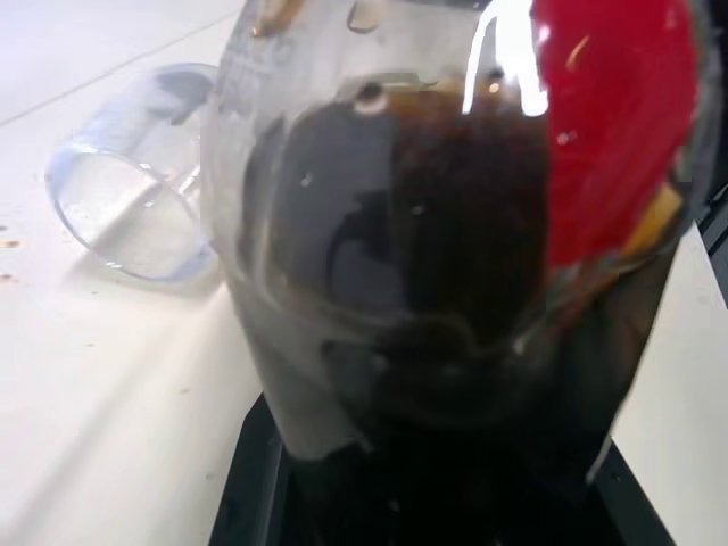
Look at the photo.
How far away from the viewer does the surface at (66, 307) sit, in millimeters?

about 163 mm

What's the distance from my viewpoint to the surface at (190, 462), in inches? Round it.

about 5 in

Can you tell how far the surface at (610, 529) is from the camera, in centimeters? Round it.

about 6 cm

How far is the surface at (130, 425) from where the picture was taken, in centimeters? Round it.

about 13 cm

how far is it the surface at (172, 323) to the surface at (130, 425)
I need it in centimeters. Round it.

about 4 cm

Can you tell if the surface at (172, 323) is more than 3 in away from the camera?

yes

